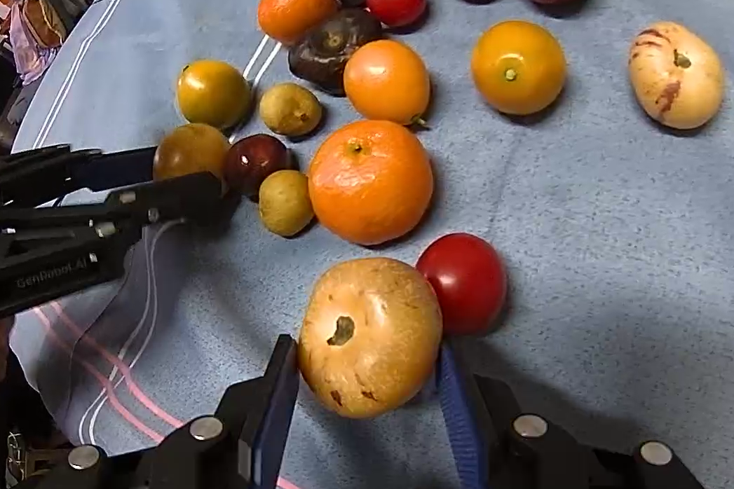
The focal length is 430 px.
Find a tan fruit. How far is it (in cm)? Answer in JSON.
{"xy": [369, 337], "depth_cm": 10.5}
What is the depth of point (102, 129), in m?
0.293
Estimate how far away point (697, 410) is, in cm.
10.2
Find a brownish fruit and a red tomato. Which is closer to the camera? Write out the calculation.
Brownish fruit: at (191, 151), depth ~ 18.2 cm
Red tomato: at (462, 282), depth ~ 12.3 cm
Depths: 12.3 < 18.2
Closer to the camera: red tomato
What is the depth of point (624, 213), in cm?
13.2
